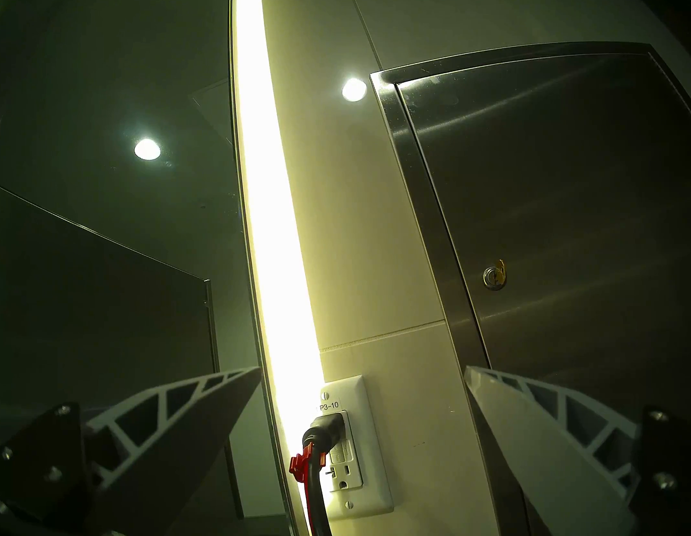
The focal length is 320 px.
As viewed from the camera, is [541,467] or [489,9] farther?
[489,9]

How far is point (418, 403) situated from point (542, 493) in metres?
0.208

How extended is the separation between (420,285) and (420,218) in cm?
6.7

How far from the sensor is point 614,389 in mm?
234

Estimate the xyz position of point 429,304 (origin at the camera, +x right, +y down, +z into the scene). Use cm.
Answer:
(7.7, 3.3, 28.2)

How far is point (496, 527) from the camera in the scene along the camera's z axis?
220 millimetres

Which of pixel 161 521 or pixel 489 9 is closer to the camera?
pixel 161 521

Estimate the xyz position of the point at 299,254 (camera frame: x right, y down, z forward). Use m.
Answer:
(-0.047, -0.014, 0.318)

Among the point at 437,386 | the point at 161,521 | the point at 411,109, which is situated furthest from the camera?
the point at 411,109

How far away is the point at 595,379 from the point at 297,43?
0.522m

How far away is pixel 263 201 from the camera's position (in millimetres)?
337

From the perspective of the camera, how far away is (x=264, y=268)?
0.314 meters

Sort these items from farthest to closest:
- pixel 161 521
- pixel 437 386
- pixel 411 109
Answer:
pixel 411 109 > pixel 437 386 > pixel 161 521

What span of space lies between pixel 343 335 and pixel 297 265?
3.32 inches

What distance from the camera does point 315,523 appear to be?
0.151 meters

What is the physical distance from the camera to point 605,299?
10.04 inches

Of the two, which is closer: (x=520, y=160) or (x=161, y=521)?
(x=161, y=521)

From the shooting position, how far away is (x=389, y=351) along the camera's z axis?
0.908ft

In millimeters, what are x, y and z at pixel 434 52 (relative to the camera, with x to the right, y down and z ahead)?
(108, -269, 366)

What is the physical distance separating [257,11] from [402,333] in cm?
51.3

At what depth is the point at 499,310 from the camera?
269 mm

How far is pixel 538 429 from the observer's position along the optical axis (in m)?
0.067

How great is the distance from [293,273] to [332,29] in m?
0.345
